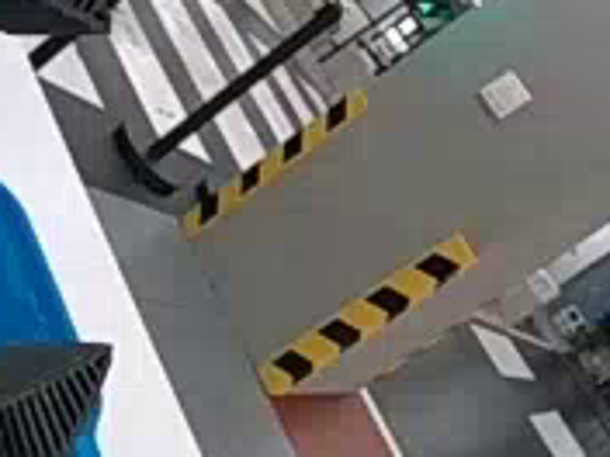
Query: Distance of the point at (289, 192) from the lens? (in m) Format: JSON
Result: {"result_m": 2.58}
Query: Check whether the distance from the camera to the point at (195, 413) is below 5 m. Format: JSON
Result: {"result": true}
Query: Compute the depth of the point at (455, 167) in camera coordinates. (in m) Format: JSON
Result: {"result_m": 2.33}
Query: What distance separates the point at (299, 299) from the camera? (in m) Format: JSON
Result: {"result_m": 2.47}
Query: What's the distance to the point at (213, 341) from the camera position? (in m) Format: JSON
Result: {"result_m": 2.39}
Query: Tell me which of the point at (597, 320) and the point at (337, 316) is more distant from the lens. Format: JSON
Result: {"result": "point at (597, 320)"}
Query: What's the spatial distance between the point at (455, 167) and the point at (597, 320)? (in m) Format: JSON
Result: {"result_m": 10.01}
